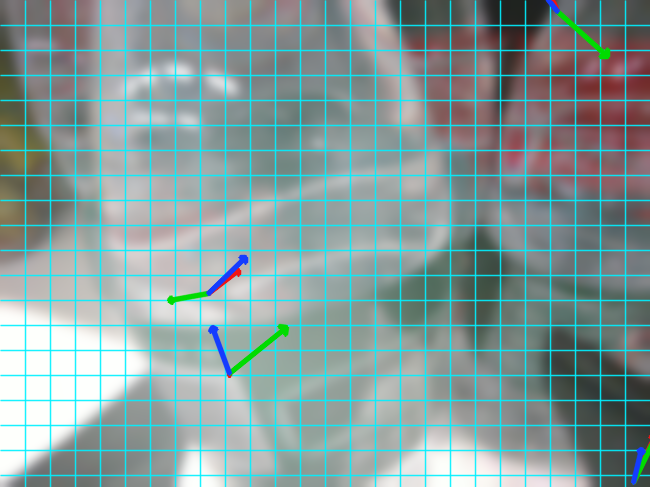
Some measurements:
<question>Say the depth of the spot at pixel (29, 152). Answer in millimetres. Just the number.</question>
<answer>353</answer>
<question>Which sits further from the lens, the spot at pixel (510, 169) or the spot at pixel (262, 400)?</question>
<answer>spot at pixel (510, 169)</answer>
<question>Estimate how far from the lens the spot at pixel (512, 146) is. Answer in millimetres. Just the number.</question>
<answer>117</answer>
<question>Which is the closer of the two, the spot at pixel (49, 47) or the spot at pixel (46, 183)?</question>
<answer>spot at pixel (49, 47)</answer>
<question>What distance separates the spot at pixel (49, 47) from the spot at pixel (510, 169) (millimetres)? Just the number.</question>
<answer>173</answer>
